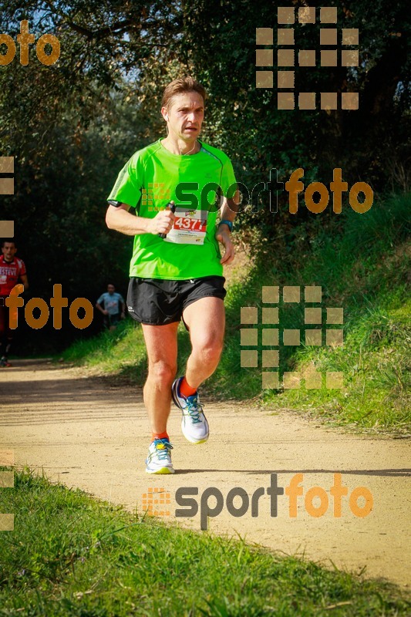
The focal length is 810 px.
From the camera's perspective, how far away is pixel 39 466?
5219mm

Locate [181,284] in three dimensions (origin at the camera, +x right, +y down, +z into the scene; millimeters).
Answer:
(-141, -138, 4777)

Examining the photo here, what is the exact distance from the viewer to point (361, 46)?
10.2 metres

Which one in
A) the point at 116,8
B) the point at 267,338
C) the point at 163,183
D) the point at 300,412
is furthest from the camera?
the point at 116,8

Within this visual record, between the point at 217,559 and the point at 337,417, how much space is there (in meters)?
4.41

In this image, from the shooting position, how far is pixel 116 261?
85.3ft

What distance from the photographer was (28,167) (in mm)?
23109

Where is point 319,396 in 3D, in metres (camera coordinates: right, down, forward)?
(1.11, 0.86, 7.90)

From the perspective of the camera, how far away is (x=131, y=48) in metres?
13.0

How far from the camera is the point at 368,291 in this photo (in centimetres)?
916

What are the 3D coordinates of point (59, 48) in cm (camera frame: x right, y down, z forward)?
(-226, -404, 1261)

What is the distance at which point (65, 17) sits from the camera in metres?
12.1

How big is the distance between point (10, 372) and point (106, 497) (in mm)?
11631

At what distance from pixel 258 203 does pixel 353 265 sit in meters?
2.58

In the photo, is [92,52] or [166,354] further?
[92,52]

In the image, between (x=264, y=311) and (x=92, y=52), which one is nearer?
(x=264, y=311)

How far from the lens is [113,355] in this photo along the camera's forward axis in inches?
595

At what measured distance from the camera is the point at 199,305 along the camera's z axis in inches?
185

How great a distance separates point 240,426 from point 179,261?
273 centimetres

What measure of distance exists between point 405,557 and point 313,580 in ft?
1.88

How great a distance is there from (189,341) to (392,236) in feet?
12.2

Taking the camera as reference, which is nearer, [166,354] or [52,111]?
[166,354]

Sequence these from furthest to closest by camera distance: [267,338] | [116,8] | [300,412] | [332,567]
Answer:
[116,8] > [267,338] > [300,412] > [332,567]
